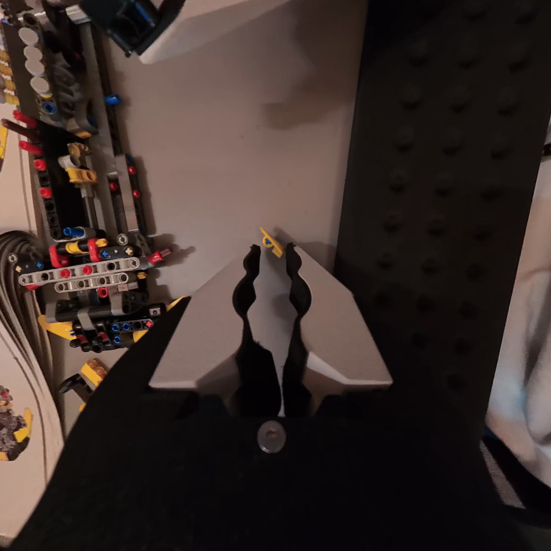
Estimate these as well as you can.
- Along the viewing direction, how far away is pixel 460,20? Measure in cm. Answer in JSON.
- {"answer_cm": 11.8}
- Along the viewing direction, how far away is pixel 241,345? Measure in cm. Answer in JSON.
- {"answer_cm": 7.4}
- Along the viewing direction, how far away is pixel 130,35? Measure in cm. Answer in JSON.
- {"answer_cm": 8.2}
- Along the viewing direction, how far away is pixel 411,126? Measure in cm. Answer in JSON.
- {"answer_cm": 12.5}
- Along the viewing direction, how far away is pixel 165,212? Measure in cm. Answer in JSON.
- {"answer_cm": 16.6}
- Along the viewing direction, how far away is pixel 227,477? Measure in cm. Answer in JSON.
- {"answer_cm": 4.4}
